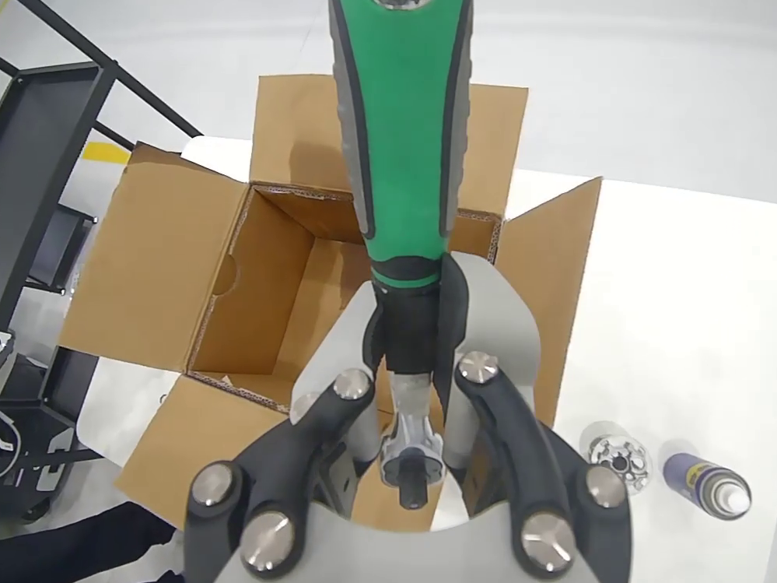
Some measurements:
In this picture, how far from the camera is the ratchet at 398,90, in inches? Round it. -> 3 in
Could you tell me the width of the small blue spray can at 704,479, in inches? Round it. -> 2 in
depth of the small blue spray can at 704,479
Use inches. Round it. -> 13 in
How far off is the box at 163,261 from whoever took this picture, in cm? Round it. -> 40 cm
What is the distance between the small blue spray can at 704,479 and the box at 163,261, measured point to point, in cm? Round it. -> 57 cm
